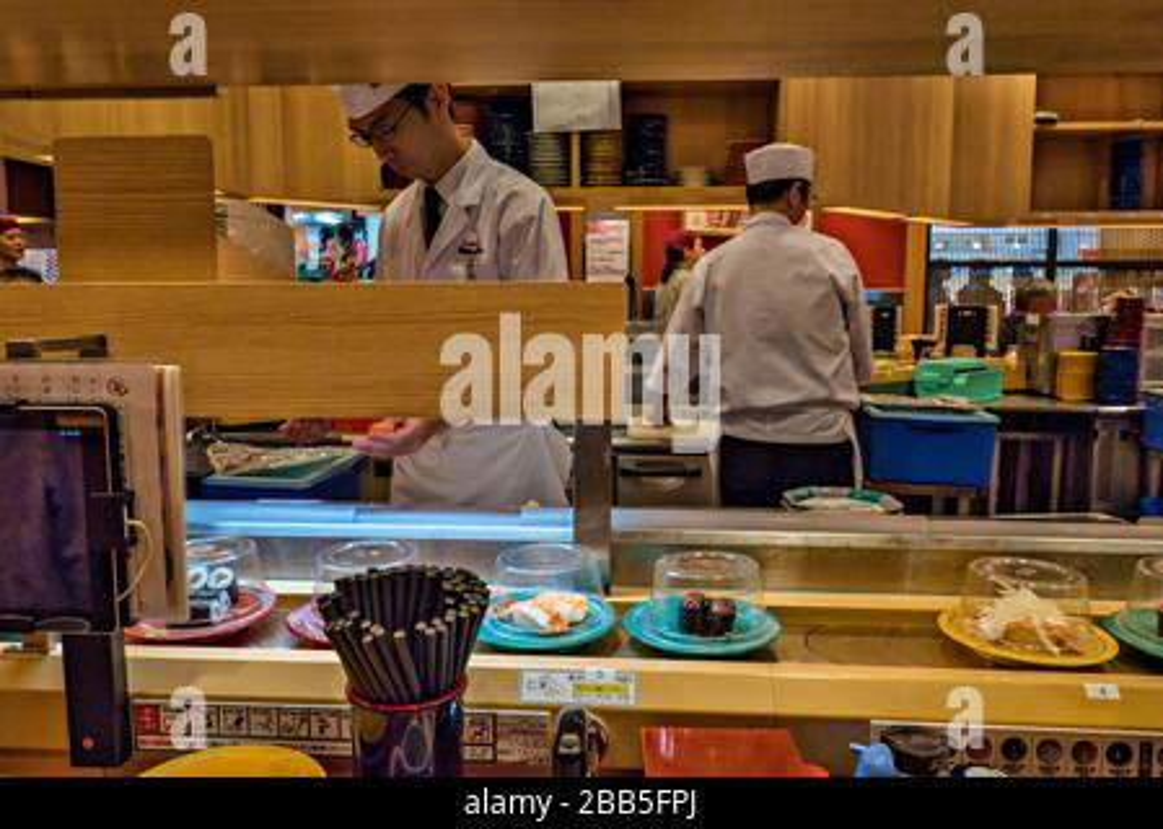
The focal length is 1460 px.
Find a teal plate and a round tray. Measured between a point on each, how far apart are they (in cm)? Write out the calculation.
Teal plate: at (685, 643), depth ≈ 138.0 cm
Round tray: at (1027, 656), depth ≈ 136.3 cm
Offset in the image plane ≈ 31.8 cm
Depth offset = 138.0 − 136.3 = 1.7 cm
Total distance = √(offset in the image plane² + depth offset²) = √(31.8² + 1.7²) = 31.8 cm
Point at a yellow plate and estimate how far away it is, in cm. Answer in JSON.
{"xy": [239, 762], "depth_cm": 120.8}
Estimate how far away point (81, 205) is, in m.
1.404
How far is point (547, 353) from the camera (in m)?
1.348
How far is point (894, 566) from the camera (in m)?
1.551
